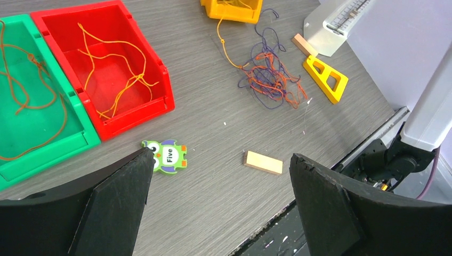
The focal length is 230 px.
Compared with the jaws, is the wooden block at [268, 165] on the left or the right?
right
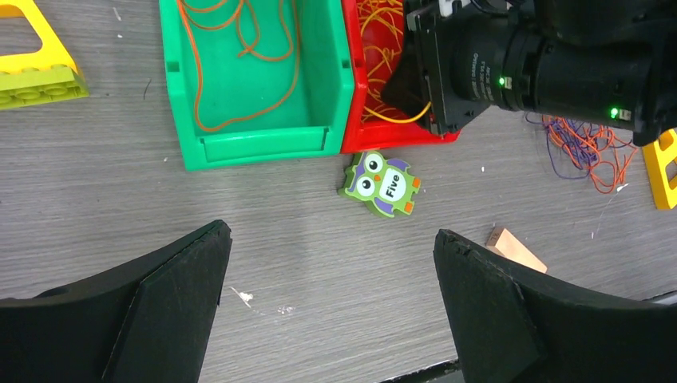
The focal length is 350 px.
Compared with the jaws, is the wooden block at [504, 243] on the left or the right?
right
